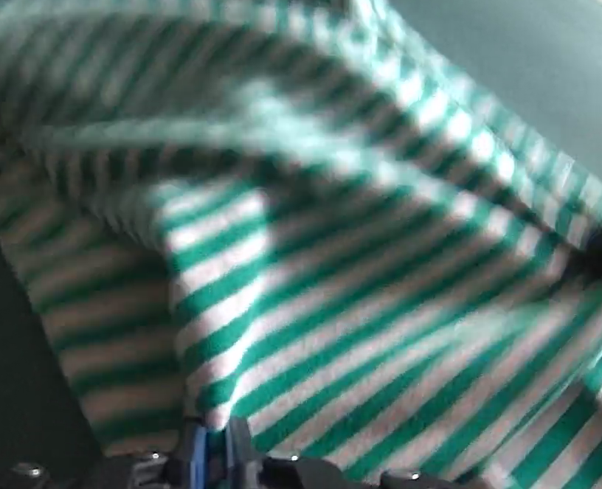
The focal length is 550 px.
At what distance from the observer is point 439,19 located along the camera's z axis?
0.475 meters

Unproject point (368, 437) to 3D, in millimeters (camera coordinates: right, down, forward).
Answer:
(23, 63, 176)

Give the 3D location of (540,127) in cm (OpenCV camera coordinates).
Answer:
(17.3, -8.6, 36.7)

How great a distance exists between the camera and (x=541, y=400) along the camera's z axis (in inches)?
7.37

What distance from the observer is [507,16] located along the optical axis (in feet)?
1.627

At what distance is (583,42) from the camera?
0.481 meters

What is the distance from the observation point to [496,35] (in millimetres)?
464

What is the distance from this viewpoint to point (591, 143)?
36.0 centimetres

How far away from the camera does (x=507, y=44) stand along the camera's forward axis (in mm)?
453

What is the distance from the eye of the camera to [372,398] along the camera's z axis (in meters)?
0.184

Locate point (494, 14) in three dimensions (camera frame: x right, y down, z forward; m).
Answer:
(0.197, -0.230, 0.496)

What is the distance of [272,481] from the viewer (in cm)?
10.0
